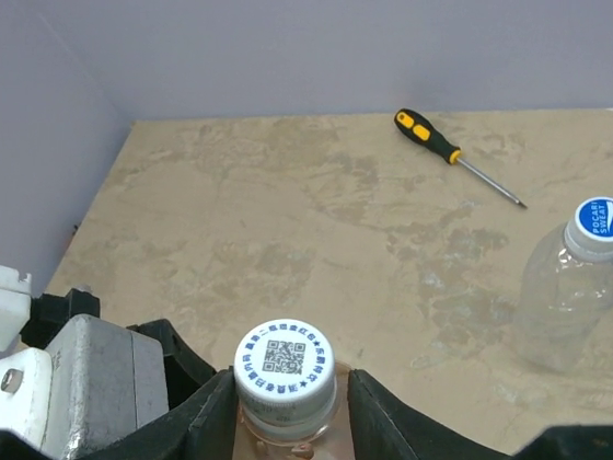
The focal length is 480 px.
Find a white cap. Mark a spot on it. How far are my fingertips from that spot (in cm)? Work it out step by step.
Where the fingertips would meet: at (291, 386), depth ≈ 14.6 cm
White cap: at (282, 361), depth ≈ 13.4 cm
Forward = object depth − fingertip depth = 13.4 − 14.6 = -1.2 cm
Right of the fingertips ≈ -0.2 cm
Down from the fingertips ≈ -1.0 cm
Total distance = √(forward² + right² + down²) = √((-1.2)² + (-0.2)² + (-1.0)²) = 1.6 cm
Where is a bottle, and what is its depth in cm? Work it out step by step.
Location: (579, 274)
Edges: (533, 252), (610, 307)
Size in pixels = √((610 − 533)² + (307 − 252)²) = 95 px
Actual size ≈ 5.8 cm
Distance from the camera = focal length × actual size ÷ size in pixels = 480 × 5.8 ÷ 95 = 29.3 cm
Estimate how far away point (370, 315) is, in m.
0.505
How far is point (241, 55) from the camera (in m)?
0.623
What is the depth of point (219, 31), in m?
0.599
